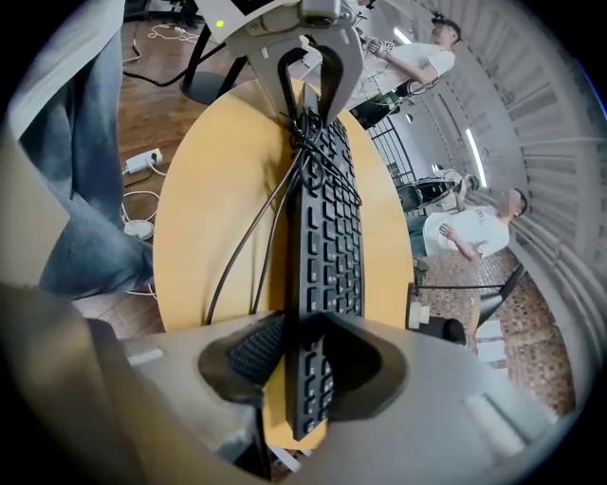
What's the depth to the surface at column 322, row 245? about 119 millimetres
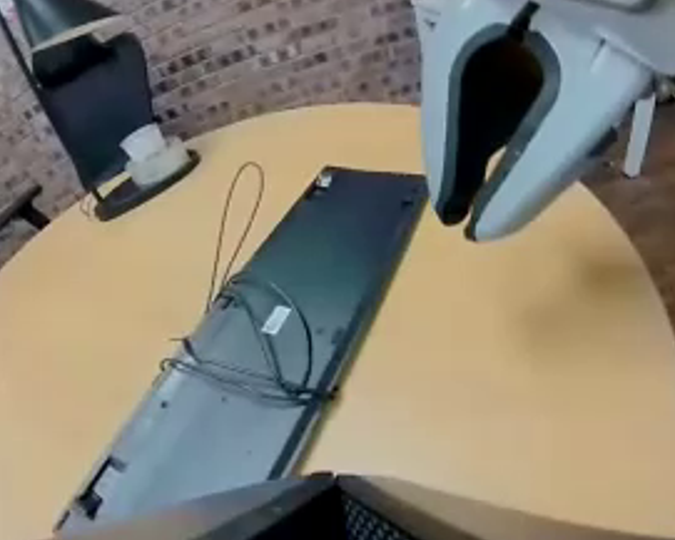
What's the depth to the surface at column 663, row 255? about 1095 millimetres
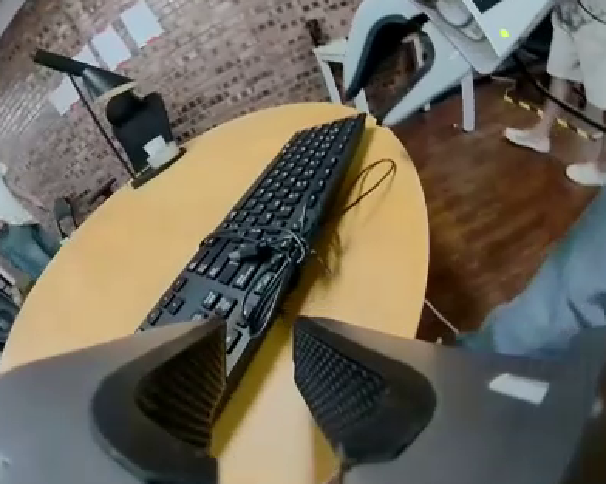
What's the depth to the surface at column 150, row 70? about 1126 millimetres
